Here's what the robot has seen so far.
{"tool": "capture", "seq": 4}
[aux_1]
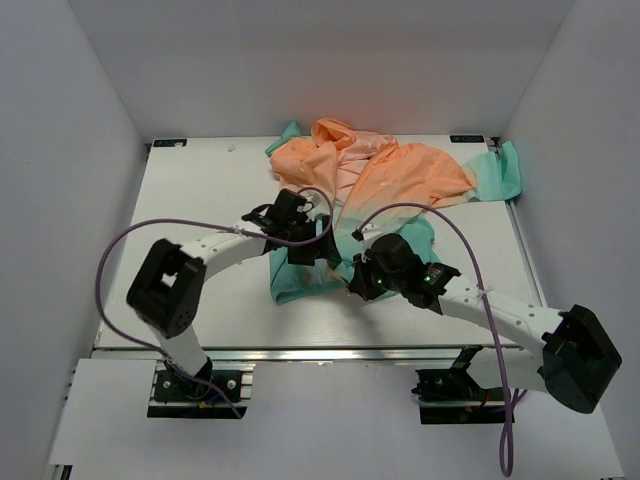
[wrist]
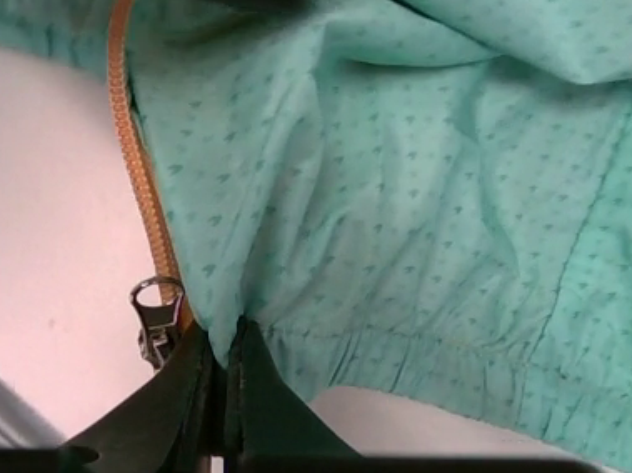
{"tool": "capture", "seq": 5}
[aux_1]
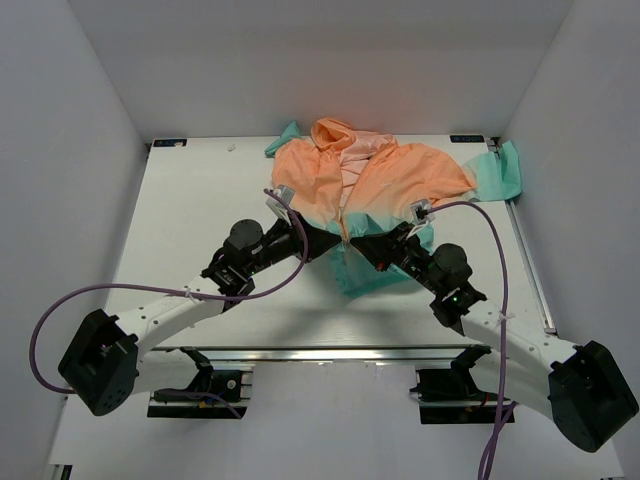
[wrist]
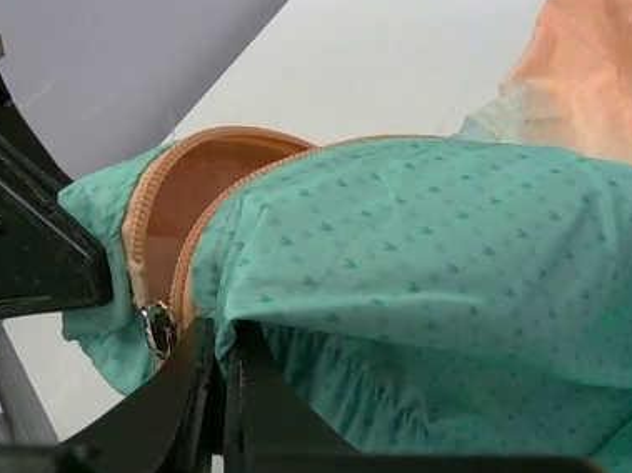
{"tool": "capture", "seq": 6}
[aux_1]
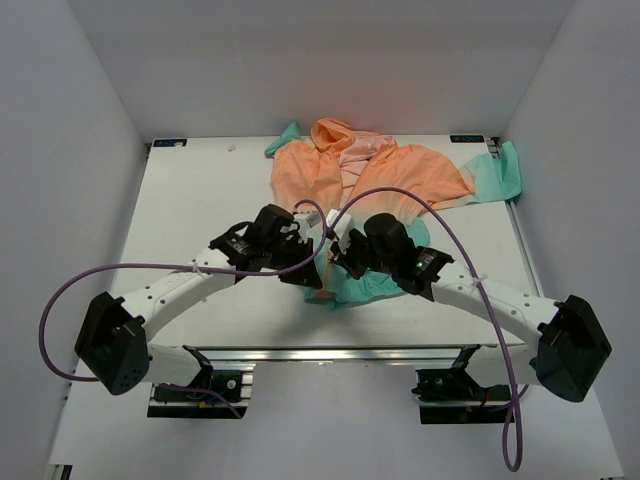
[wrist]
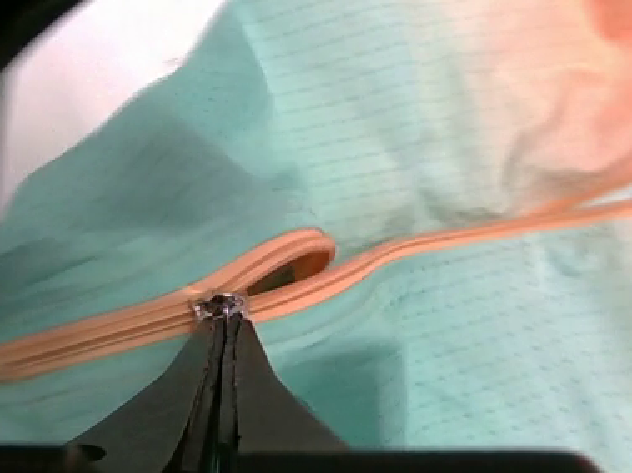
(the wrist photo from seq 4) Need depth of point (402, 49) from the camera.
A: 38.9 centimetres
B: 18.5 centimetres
B

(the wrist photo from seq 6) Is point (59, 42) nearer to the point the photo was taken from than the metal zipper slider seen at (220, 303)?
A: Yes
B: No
B

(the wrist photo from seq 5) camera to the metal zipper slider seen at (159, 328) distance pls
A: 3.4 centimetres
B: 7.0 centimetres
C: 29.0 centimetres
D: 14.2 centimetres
D

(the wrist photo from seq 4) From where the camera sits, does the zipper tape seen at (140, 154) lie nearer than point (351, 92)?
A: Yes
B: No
A

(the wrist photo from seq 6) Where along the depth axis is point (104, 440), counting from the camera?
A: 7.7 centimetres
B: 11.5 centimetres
A

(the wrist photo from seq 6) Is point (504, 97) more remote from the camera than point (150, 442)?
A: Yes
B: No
A

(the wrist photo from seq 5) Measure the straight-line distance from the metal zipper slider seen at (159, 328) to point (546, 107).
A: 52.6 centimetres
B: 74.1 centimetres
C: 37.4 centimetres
C

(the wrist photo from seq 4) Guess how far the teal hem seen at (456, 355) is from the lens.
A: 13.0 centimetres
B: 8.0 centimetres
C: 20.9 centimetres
C

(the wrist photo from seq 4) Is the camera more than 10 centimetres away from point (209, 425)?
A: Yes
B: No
B

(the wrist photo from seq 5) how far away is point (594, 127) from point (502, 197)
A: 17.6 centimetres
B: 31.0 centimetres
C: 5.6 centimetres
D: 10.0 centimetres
B

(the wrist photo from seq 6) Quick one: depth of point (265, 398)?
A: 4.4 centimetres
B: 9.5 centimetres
B

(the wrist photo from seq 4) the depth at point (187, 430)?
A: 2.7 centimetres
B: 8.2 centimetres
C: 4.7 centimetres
B

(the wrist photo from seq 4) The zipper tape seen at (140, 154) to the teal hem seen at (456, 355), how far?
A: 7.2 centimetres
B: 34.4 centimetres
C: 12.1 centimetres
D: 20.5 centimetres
C

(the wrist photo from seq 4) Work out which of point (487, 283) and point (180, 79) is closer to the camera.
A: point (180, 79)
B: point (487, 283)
A

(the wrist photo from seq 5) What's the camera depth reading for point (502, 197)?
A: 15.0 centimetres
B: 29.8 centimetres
A

